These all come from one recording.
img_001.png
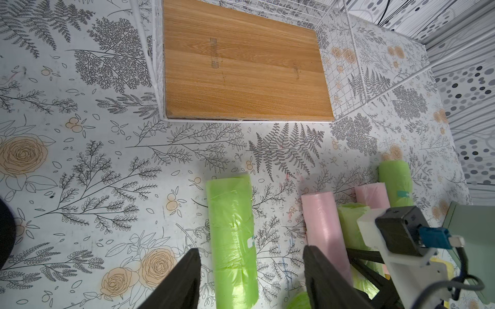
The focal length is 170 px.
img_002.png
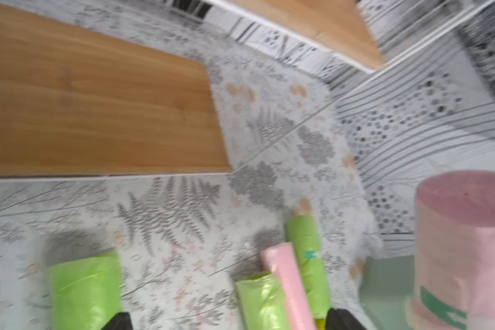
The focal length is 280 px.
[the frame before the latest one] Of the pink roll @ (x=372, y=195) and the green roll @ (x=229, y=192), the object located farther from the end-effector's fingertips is the pink roll.
